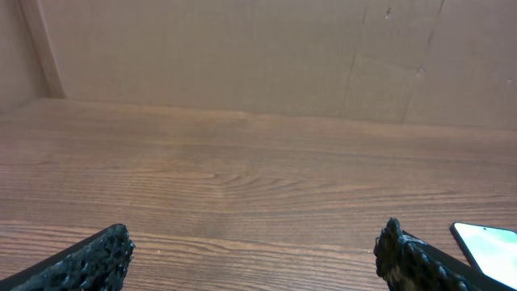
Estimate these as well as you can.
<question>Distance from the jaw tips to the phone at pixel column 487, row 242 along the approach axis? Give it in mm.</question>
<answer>154 mm ahead.</answer>
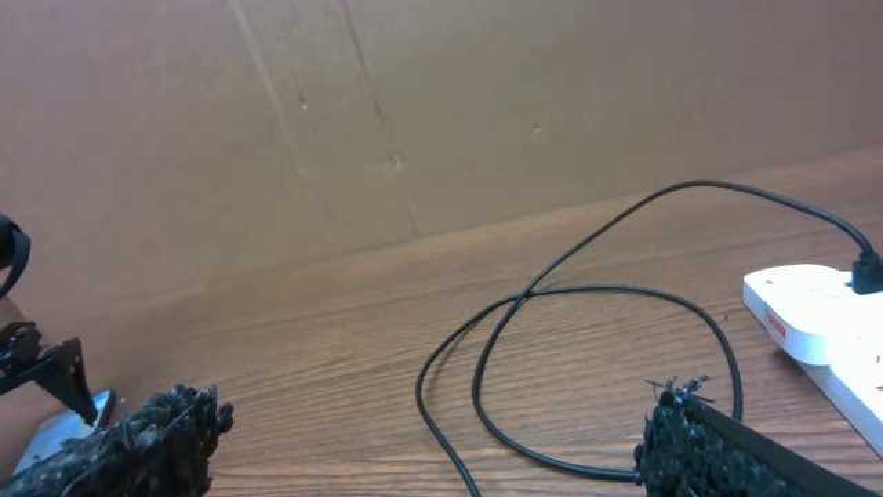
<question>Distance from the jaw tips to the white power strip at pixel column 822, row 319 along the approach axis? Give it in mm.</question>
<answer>150 mm ahead.</answer>
